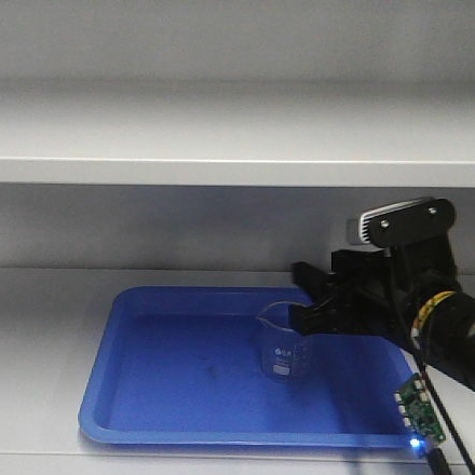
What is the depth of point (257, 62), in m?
0.693
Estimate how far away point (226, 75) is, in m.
0.701
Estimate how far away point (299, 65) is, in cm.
69.5
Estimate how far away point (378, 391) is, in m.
0.568
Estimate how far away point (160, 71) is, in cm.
70.1
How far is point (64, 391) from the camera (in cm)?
56.9
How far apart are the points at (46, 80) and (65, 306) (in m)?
0.302
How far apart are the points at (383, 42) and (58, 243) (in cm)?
53.2
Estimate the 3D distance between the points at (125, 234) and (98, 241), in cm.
4.3
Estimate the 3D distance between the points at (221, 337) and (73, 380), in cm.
18.1
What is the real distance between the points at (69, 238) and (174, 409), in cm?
36.5
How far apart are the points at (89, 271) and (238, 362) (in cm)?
30.6
